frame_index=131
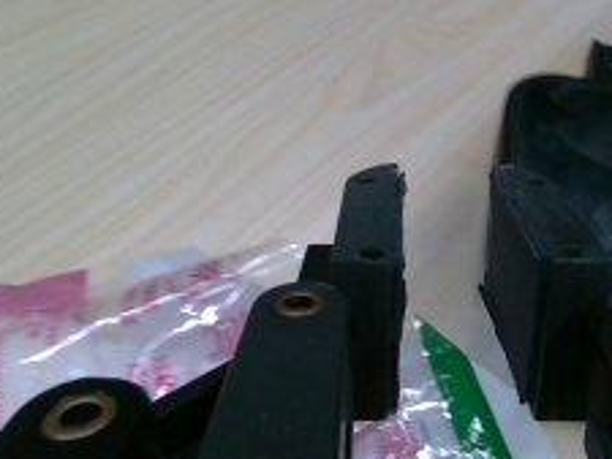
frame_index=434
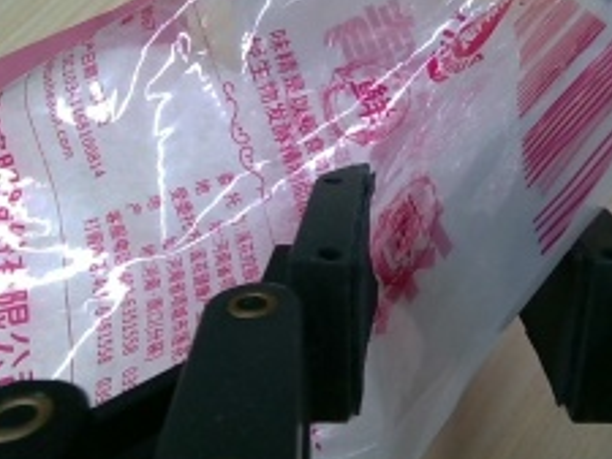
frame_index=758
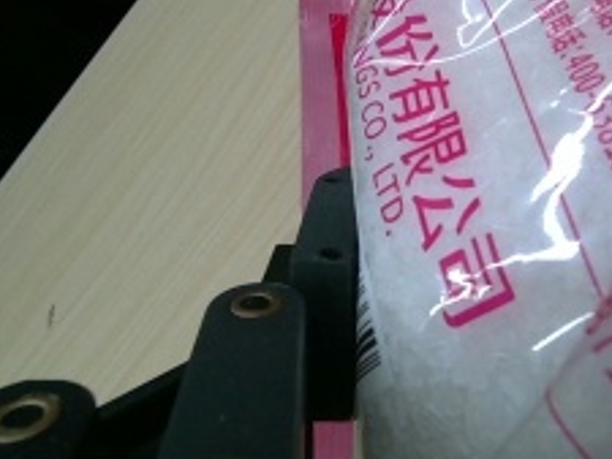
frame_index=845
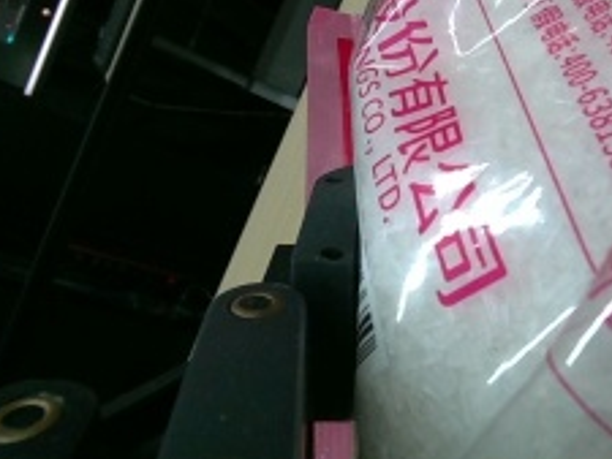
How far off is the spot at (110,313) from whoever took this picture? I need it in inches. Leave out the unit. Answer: 60.2
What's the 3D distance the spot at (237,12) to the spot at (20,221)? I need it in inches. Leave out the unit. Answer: 33.1
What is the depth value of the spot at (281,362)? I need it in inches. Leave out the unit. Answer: 2.7
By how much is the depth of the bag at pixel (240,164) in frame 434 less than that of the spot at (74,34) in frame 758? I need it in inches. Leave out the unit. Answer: 66.3
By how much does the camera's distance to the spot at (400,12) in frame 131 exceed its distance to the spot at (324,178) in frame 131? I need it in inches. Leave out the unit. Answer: 3.2
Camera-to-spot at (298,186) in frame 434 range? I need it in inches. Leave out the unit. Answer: 4.7
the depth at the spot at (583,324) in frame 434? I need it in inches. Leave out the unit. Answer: 2.9
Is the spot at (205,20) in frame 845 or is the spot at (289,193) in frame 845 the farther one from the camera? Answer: spot at (205,20) in frame 845
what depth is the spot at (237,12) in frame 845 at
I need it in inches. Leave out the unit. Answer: 64.5
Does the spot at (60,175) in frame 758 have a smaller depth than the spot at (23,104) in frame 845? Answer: yes
